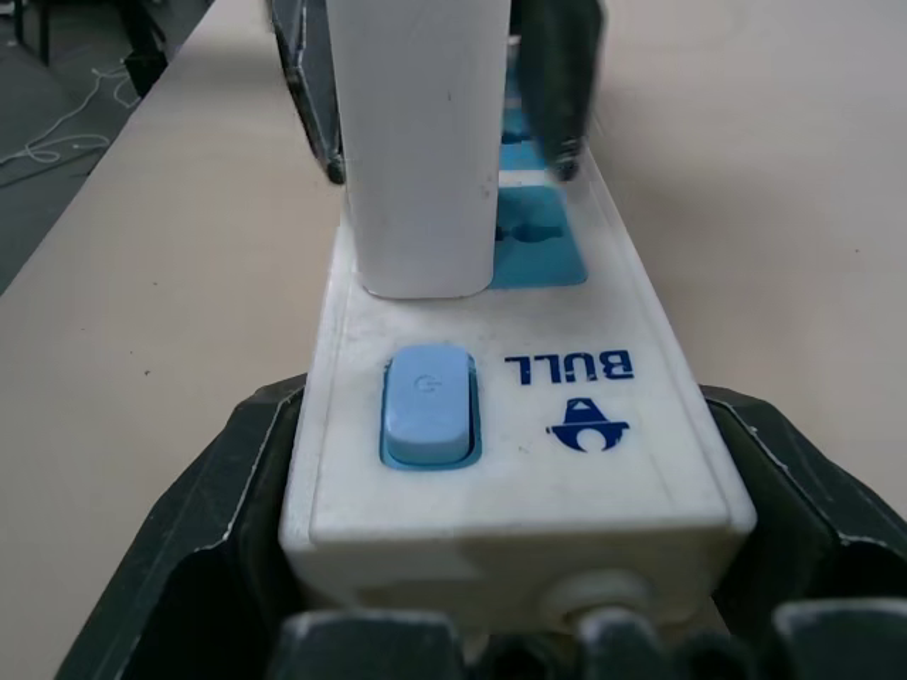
**I'm about to grab the switch @ (427, 424). How wide is it in metres?**
0.01

**How far back from the lens is the switch @ (427, 424) in metres?**
0.07

